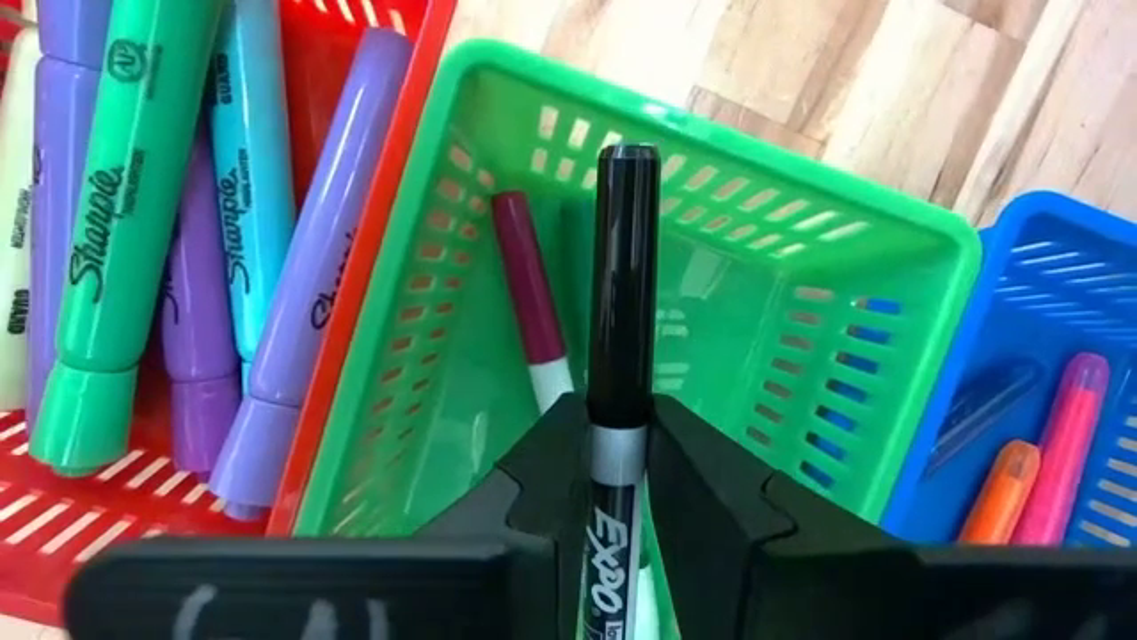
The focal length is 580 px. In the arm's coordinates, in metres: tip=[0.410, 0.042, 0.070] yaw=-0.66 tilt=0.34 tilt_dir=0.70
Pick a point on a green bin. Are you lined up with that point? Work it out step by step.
Green bin: pixel (835, 287)
Spot straight below the gripper: (626, 426)
Gap right in the image ≈ 0.060 m
Gap up in the image ≈ 0.029 m
Image right, in the arm's axes = (cos(yaw), sin(yaw)) = (cos(-0.66), sin(-0.66)) = (0.790, -0.613)
Image up, in the arm's axes = (-sin(yaw), cos(yaw)) = (0.613, 0.790)
Move = gap right · image right + gap up · image up = 0.060 · (0.790, -0.613) + 0.029 · (0.613, 0.790) = (0.065, -0.014) m
Target = tip + move = (0.410, 0.042) + (0.065, -0.014) = (0.475, 0.028) m
Length of the move = √(0.065² + (-0.014)²) = 0.066 m
Lined up (within 0.02 m)? 0.066 ≥ 0.02, so no
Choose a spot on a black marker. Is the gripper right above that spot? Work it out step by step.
Black marker: pixel (622, 303)
Spot straight below the gripper: (626, 426)
Gap right in the image ≈ -0.003 m
Gap up in the image ≈ 0.023 m
Image right, in the arm's axes = (cos(yaw), sin(yaw)) = (cos(-0.66), sin(-0.66)) = (0.790, -0.613)
Image up, in the arm's axes = (-sin(yaw), cos(yaw)) = (0.613, 0.790)
Move = gap right · image right + gap up · image up = -0.003 · (0.790, -0.613) + 0.023 · (0.613, 0.790) = (0.012, 0.020) m
Target = tip + move = (0.410, 0.042) + (0.012, 0.020) = (0.422, 0.062) m
Length of the move = √(0.012² + 0.020²) = 0.023 m
Lined up (within 0.02 m)? 0.023 ≥ 0.02, so no
